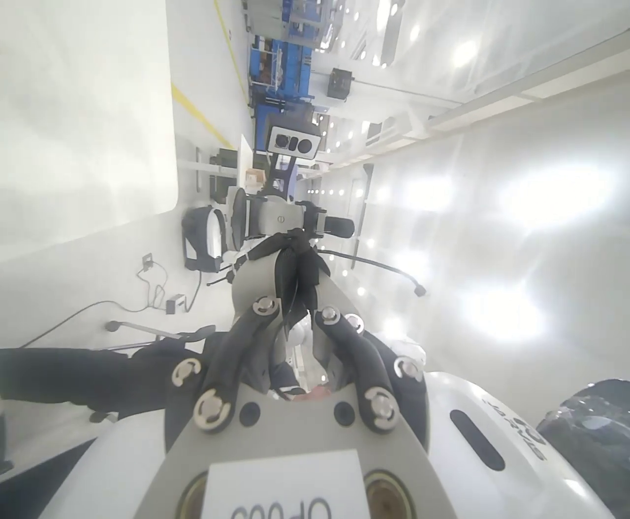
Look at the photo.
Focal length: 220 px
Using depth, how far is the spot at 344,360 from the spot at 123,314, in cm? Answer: around 183.7 centimetres
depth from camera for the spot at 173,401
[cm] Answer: around 6.7 centimetres
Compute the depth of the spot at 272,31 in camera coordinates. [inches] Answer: around 166.1 inches
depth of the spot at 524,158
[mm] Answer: around 3443 millimetres
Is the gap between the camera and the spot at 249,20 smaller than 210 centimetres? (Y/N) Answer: N
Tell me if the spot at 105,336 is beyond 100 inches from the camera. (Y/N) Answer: N
